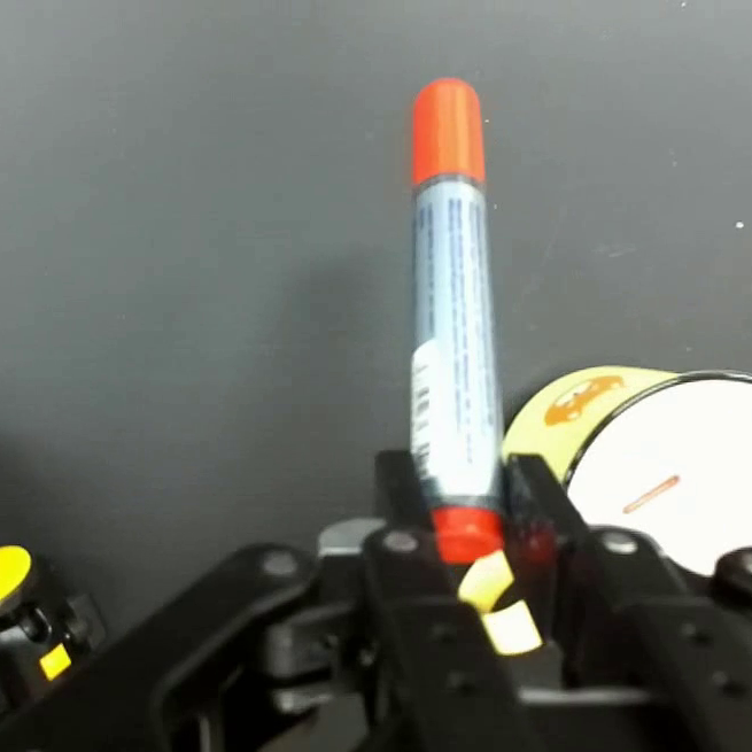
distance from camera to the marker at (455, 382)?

174 mm.

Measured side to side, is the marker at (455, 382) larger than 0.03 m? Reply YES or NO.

NO.

